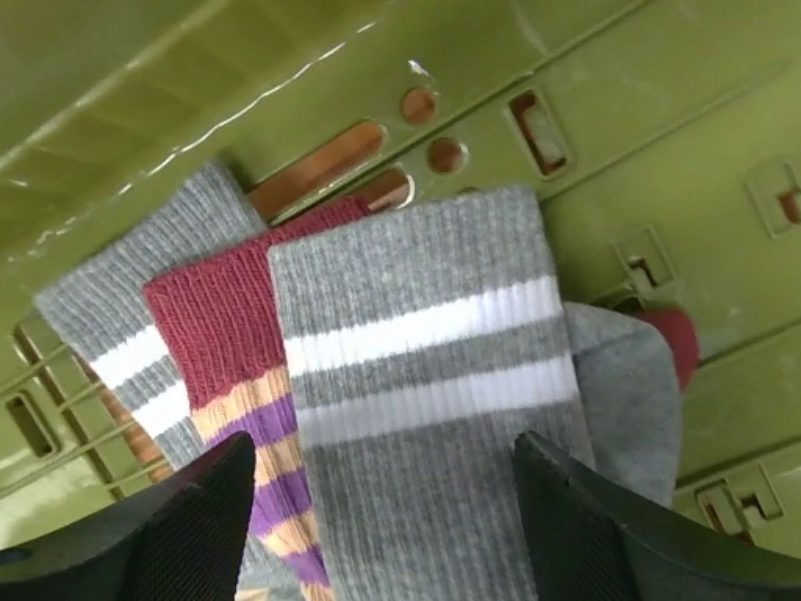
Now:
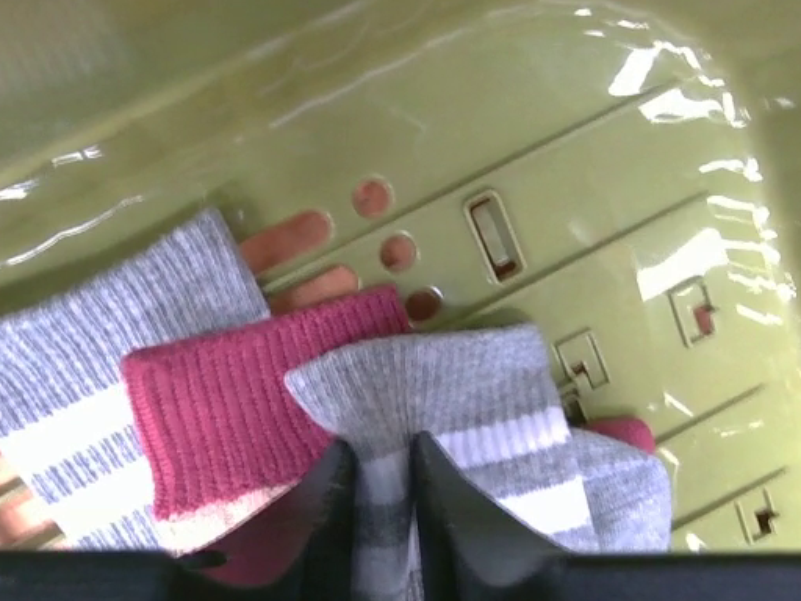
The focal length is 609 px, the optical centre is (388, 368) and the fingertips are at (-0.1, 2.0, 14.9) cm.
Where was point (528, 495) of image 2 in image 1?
[515, 369]
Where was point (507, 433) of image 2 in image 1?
[497, 304]
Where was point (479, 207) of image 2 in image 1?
[529, 106]
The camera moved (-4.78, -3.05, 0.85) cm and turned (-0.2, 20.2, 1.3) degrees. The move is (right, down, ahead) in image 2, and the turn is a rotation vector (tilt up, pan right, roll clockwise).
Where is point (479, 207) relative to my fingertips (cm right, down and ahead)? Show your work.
In image 1: (529, 106)
Lens distortion: small
Corrected for the turn = (529, 106) rotated by (0.2, -20.2, -1.3) degrees = (306, 107)
Shift in x = 306 - 479 = -173 px
Pixels from centre = 306 - 388 = -82 px
Depth = (focal length * move right - pixels from centre * move ahead) / shift = (609 * (-4.78) - (-82) * 0.85) / (-173) = (-2911.02 - (-69.7)) / (-173) = -2841.32 / (-173) = 16.4 cm
Right of the camera = (x - centre x) * depth / focal length = (479 - 388) * 16.4 / 609 = 2.5 cm
Down from the camera = (y - centre y) * depth / focal length = (207 - 368) * 16.4 / 609 = -4.3 cm
Offset = (right, down, depth) - fingertips = (2.5, -4.3, 16.4) - (-0.1, 2.0, 14.9) = (2.6, -6.3, 1.5) cm
Between the fingers? no
